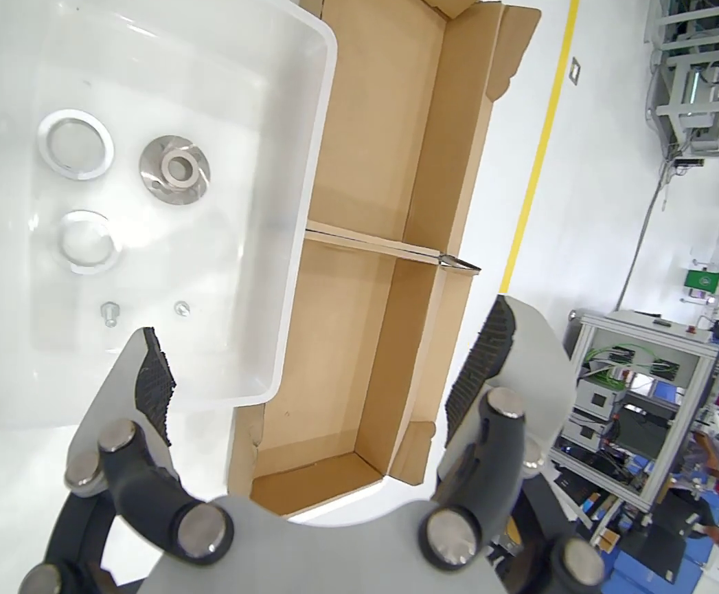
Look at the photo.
Between the raised hub at (173, 168) and point (381, 181), the more distant from the lens is point (381, 181).
In camera coordinates, the small bolt at (108, 315) has a depth of 0.267 m.
In camera coordinates, point (163, 320) has a depth of 0.296 m.
Point (242, 416) appears at a camera distance of 0.347 m.
The actual distance between the small bolt at (108, 315) and point (255, 496) is close to 0.262 m.
Between the raised hub at (173, 168) and point (198, 331), the distance is 0.153 m.
